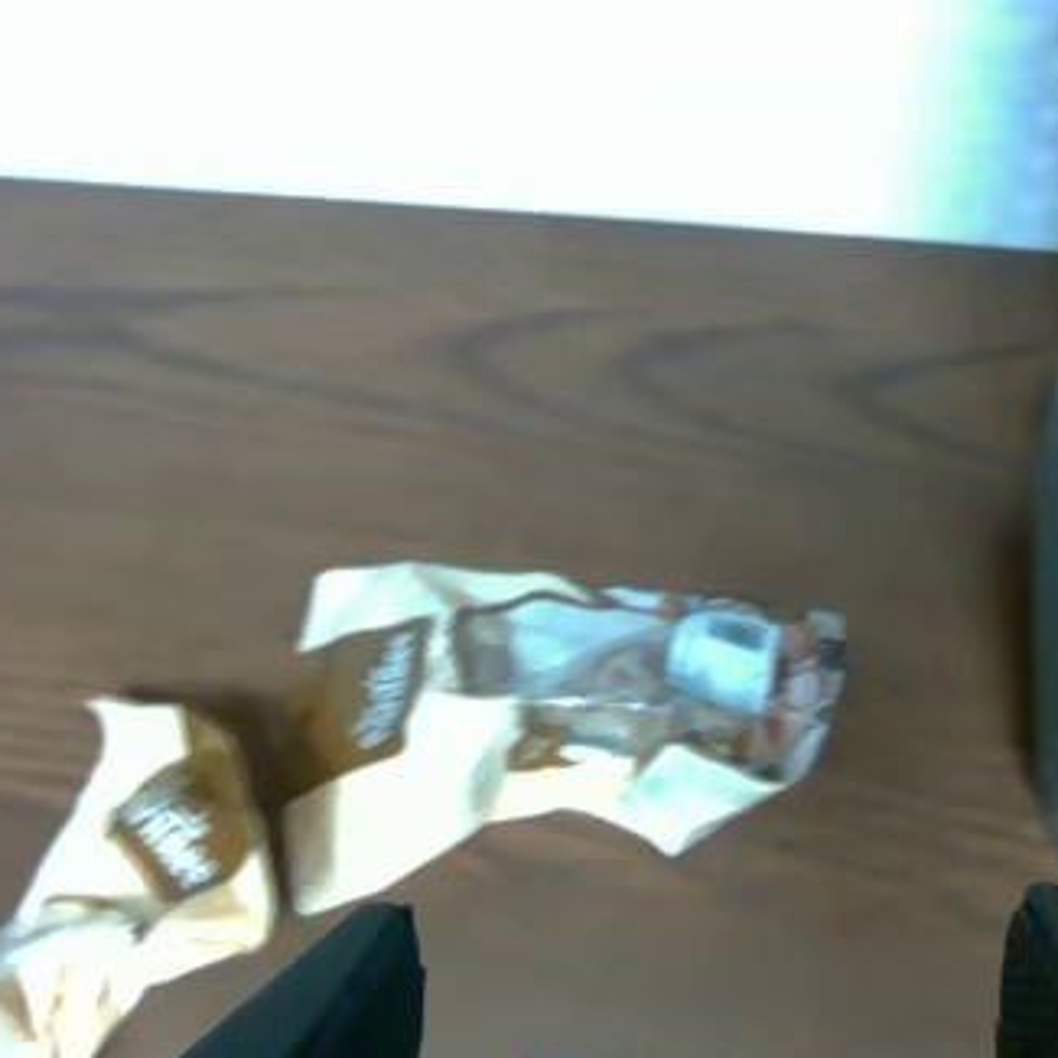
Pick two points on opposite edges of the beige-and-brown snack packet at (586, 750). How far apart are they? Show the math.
Real size ~ 19.2 cm
Edge pixels: (305, 734), (809, 764)
Apparent size = sqrt((809 - 305)**2 + (764 - 734)**2) = 505 px
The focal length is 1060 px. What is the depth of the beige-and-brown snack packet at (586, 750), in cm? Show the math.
Depth = focal length * real size / apparent size = 1060 * 19.2 / 505 = 40.3 cm
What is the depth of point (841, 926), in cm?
39.9
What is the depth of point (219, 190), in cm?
58.7
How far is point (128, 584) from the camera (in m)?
0.472
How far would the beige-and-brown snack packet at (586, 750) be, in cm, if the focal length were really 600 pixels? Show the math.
Depth = focal length * real size / apparent size = 600 * 19.2 / 505 = 22.8 cm
